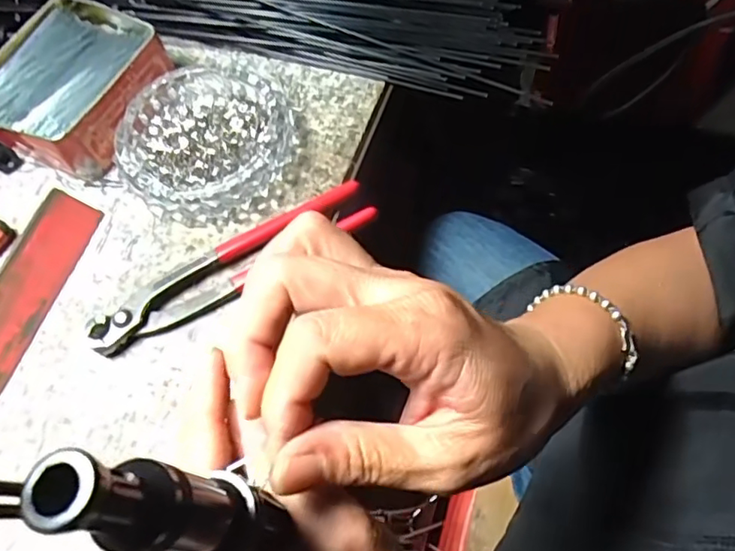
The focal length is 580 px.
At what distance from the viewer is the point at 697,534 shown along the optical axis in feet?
0.814

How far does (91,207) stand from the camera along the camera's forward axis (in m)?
0.435

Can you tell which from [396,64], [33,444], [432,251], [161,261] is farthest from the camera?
[432,251]

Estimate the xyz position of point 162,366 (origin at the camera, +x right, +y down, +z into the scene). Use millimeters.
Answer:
(-129, 58, 375)

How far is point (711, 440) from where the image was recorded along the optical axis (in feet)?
0.876

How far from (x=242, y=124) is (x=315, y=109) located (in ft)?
0.191

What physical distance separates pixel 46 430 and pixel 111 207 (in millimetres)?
161

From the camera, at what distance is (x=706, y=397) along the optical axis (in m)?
0.273

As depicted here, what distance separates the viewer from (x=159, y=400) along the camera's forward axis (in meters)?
0.366

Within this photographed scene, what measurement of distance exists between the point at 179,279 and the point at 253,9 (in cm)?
24.1

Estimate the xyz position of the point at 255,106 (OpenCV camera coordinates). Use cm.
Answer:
(-8.3, -12.6, 43.5)

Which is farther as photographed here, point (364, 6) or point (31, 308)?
point (364, 6)

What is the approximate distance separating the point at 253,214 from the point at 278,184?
28 mm

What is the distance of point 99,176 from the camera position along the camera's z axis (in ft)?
1.458

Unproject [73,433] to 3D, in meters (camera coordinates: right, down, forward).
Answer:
(-0.179, 0.097, 0.364)

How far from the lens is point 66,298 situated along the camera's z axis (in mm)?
401

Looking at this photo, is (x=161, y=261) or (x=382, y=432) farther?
(x=161, y=261)

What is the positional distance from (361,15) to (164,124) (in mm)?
183

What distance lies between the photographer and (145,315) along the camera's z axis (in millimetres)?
383

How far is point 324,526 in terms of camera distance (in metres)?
0.175

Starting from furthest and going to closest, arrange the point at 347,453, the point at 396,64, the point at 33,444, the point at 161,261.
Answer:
the point at 396,64 → the point at 161,261 → the point at 33,444 → the point at 347,453

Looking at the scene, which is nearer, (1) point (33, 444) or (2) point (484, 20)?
(1) point (33, 444)

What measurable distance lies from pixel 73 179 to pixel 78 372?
155 millimetres
